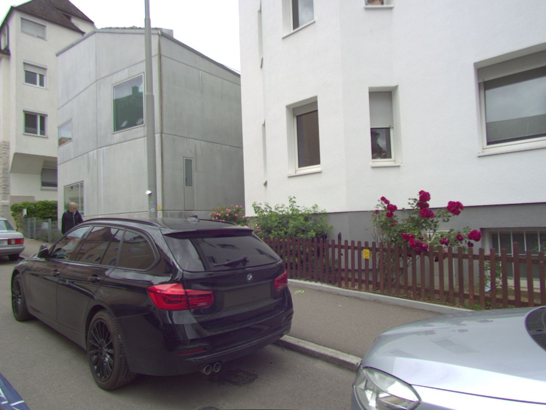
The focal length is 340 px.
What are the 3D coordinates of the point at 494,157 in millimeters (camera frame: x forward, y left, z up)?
(5879, -3720, 770)

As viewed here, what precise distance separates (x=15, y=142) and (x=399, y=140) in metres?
23.5

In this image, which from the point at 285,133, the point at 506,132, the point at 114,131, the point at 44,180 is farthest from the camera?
the point at 44,180

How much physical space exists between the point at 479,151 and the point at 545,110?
4.28 ft

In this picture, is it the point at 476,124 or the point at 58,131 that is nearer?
the point at 476,124

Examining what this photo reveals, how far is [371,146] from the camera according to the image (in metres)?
6.81

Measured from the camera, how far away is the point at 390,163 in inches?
284

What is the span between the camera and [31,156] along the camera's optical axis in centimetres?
2190

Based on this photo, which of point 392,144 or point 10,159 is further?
point 10,159

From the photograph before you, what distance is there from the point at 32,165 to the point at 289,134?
22.1 meters

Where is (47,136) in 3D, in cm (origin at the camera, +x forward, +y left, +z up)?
(2229, 1515, 449)

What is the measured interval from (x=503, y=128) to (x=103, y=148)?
14.3 metres

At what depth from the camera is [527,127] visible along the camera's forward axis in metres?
6.17

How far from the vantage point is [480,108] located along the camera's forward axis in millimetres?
6095

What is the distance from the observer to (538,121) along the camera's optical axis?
20.1ft

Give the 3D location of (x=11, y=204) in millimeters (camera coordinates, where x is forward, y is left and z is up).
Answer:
(21723, 17220, 0)

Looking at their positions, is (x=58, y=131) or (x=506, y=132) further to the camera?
(x=58, y=131)

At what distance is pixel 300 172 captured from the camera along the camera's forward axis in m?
7.87

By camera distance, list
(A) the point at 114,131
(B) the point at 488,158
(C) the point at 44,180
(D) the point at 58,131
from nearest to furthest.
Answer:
(B) the point at 488,158 < (A) the point at 114,131 < (D) the point at 58,131 < (C) the point at 44,180

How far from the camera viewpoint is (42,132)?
2216 centimetres

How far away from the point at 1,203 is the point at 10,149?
3.55 metres

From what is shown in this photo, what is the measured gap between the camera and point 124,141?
13.9m

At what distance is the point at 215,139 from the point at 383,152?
9292 millimetres
